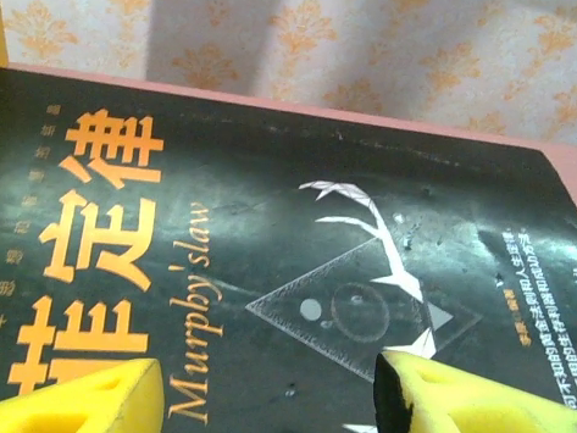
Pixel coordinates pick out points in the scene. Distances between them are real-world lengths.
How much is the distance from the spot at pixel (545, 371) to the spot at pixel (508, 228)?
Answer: 4.7 cm
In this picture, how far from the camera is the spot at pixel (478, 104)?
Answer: 47.0 cm
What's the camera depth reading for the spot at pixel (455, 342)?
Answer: 13.5 cm
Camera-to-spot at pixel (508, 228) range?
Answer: 16.4 cm
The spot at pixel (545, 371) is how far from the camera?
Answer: 13.8 cm
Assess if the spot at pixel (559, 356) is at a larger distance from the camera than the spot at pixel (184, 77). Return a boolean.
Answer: false
